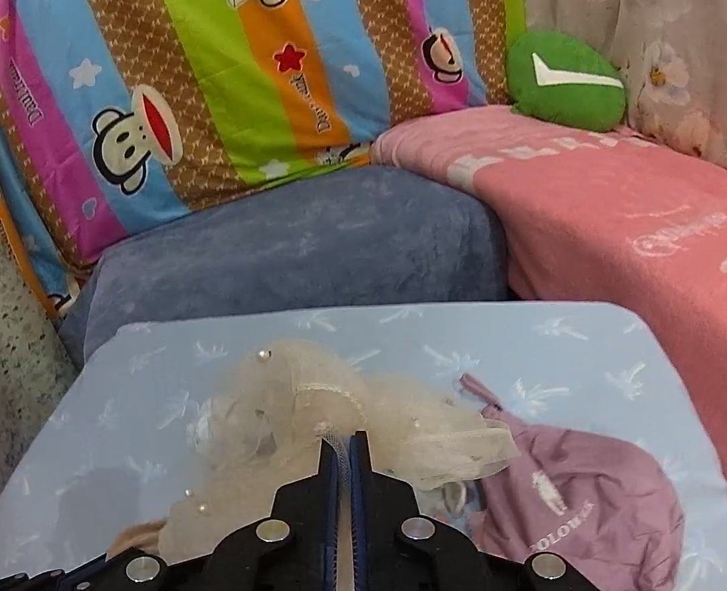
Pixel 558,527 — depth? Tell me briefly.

Estimated at 0.176 m.

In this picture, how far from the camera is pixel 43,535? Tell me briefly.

Around 0.236 m.

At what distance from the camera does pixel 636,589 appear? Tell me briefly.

Roughly 0.154 m from the viewpoint.

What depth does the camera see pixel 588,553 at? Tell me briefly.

Close to 0.171 m.

